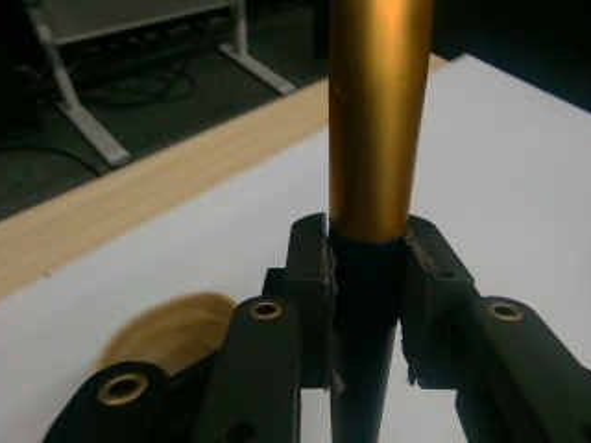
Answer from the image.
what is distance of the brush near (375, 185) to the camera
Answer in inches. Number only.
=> 3.2
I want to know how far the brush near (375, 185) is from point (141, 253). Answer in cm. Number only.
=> 27.9
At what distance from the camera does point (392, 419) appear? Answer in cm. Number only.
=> 24.9
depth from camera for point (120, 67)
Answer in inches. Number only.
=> 68.6
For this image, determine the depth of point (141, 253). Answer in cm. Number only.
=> 32.3
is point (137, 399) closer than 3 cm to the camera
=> no
